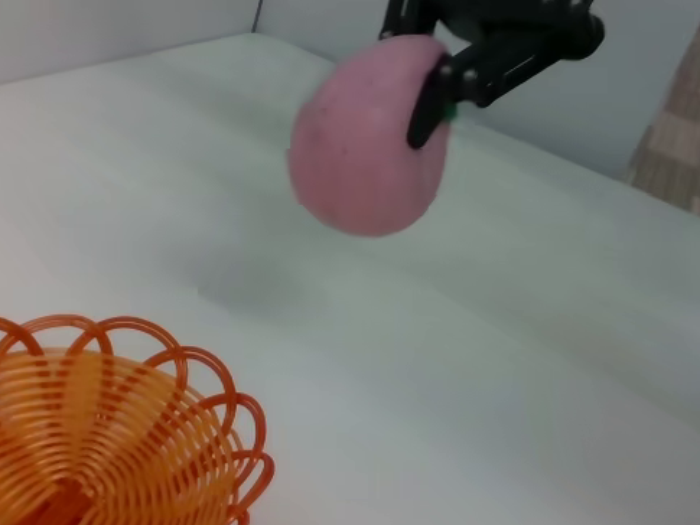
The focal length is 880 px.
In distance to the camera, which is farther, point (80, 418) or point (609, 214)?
point (609, 214)

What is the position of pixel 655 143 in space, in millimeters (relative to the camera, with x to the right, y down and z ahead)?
(1025, -400, 3005)

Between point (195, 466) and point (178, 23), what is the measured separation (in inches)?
20.66

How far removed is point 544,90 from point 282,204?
356 mm

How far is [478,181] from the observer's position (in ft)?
2.23

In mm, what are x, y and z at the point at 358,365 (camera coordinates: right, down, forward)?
(4, 48, 411)

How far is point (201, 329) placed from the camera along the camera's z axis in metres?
0.40

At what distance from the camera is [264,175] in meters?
0.57

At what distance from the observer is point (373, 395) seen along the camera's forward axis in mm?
394

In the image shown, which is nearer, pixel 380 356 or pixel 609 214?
pixel 380 356

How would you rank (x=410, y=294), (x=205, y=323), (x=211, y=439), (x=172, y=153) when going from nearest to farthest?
(x=211, y=439) < (x=205, y=323) < (x=410, y=294) < (x=172, y=153)

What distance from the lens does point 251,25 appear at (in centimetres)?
84.5

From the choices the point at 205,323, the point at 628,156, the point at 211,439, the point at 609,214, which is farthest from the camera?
the point at 628,156

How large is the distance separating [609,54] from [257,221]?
408 millimetres

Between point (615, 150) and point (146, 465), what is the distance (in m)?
0.61

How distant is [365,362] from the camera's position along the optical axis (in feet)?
1.36

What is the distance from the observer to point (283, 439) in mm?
351

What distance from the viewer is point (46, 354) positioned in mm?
298

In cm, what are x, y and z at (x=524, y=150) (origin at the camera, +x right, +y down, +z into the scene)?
(15.4, -9.9, 78.1)

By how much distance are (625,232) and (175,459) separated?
18.73 inches

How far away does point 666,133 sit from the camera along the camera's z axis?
10.385ft

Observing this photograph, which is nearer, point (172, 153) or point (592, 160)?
point (172, 153)

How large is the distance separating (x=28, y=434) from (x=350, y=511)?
0.12 metres
